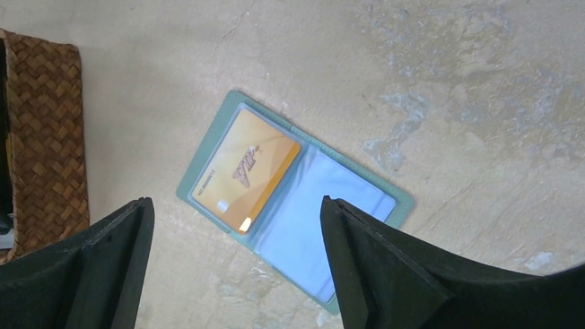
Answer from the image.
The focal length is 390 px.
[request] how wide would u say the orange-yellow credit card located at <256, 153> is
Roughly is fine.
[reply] 2 in or so.
